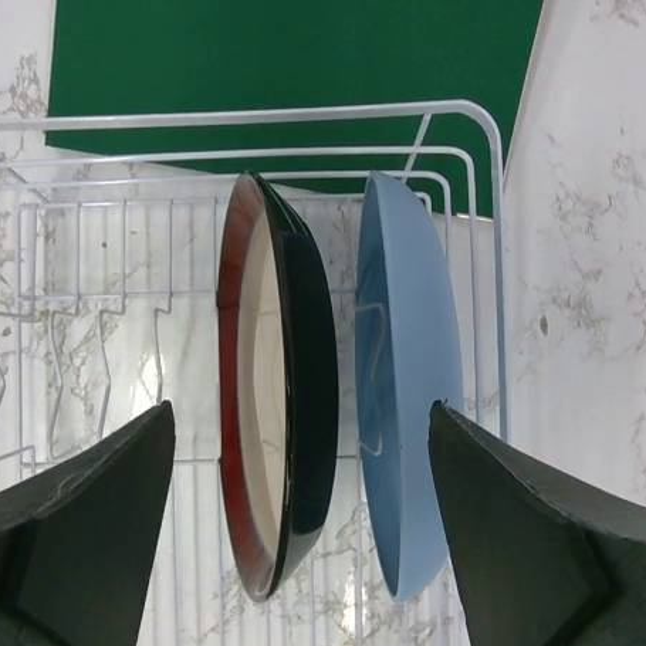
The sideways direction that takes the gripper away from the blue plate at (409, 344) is left.
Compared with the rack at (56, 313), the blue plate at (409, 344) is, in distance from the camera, closer.
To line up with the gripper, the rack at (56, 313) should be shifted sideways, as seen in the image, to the right.
